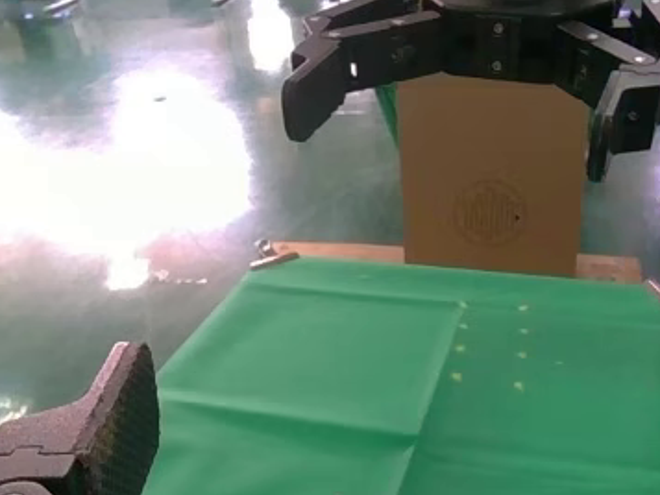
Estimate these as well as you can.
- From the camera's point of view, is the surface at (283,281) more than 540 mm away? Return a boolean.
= true
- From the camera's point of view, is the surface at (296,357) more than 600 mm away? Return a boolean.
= true
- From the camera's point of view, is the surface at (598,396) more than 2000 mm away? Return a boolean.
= false
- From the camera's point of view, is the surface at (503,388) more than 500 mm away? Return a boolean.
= true
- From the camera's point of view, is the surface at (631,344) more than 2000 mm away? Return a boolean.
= false
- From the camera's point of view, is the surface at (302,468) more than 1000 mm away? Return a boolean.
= false
